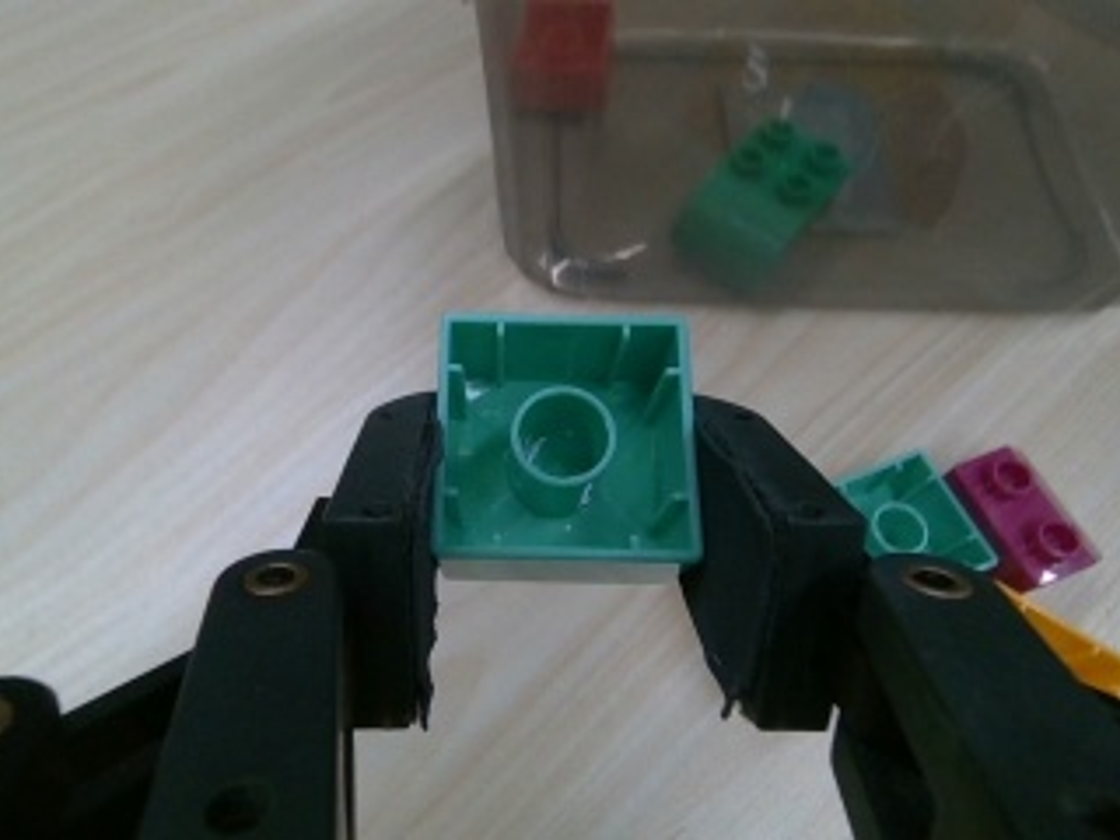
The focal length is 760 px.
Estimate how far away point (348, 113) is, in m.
0.278
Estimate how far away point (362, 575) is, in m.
0.076
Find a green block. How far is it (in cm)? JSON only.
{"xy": [568, 484], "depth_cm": 9.5}
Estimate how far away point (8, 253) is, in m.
0.252
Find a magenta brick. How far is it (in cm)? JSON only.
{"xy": [1037, 537], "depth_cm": 16.8}
